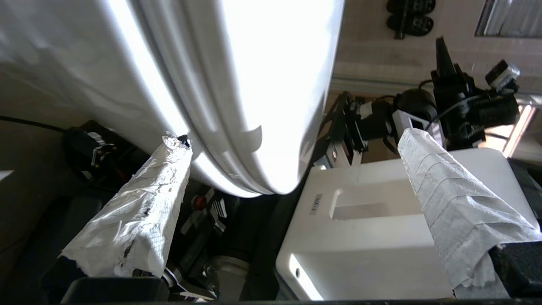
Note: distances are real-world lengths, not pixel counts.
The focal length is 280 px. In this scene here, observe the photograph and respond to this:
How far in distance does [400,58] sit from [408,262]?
148.7 cm

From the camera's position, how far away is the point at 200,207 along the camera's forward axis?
0.478 metres

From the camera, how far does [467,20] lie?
1358 millimetres

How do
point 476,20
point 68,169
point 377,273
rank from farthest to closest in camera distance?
1. point 476,20
2. point 68,169
3. point 377,273

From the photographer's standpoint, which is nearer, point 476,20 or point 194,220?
point 194,220

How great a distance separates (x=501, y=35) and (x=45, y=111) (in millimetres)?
1835

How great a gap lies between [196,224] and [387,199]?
13.14 inches

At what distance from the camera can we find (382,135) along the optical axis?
0.592m

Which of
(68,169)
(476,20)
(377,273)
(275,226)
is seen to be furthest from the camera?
(476,20)

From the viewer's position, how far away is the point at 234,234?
437 mm

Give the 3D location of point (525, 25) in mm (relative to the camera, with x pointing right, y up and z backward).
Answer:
(1205, 623, -1320)

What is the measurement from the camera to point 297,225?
37.3 centimetres

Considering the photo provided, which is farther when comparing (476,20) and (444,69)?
(476,20)

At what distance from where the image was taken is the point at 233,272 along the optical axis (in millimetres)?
413

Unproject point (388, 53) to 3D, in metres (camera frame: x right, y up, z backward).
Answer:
(0.636, 0.563, -1.519)

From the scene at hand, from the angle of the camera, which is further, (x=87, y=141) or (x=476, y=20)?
(x=476, y=20)

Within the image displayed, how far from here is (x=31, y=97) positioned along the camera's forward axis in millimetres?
437

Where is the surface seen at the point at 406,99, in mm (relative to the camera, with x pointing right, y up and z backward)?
(275, 115, -570)

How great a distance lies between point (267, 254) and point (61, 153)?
0.401 m

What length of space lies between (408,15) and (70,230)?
1643mm

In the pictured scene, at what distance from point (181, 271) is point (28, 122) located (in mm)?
368

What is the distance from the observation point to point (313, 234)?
1.150 feet

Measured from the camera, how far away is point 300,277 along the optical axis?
1.148 feet
